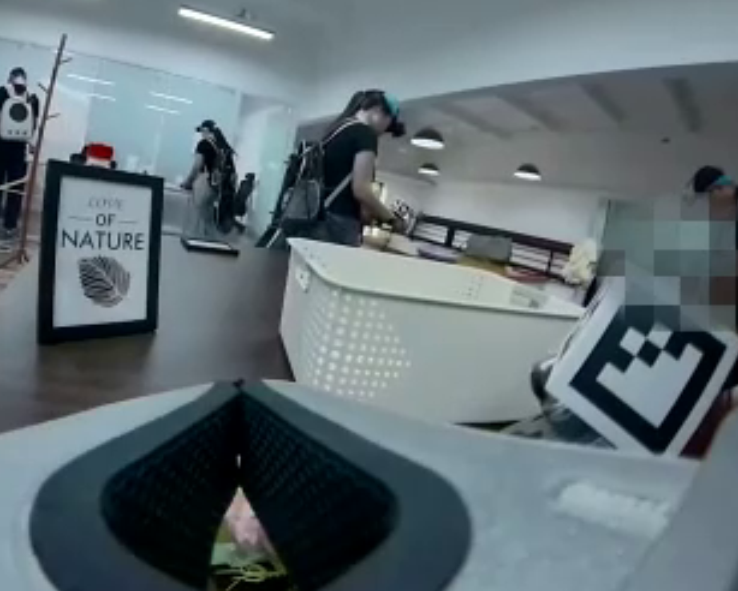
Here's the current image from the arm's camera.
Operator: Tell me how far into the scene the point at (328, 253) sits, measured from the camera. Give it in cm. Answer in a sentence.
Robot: It's roughly 56 cm from the lens.
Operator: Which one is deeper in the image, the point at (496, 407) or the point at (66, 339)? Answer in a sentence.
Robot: It would be the point at (496, 407).
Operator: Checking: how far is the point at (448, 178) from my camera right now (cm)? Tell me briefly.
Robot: Maybe 531 cm.
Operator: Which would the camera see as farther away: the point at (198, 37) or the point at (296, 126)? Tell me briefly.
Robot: The point at (296, 126), by depth.
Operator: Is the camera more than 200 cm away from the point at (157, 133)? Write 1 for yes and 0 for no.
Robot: 1
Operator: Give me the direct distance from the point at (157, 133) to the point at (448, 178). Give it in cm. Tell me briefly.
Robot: approx 420 cm
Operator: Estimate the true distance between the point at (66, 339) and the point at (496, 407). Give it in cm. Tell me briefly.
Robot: Straight line: 49 cm.
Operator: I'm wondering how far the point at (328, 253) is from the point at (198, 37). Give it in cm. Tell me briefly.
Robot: About 518 cm, straight-line.
